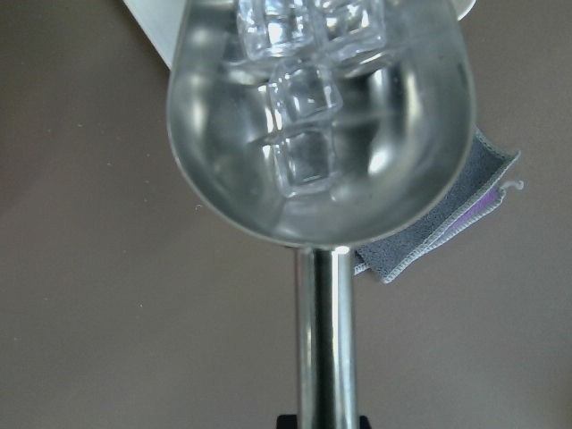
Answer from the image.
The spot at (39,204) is 0.0 centimetres above the table.
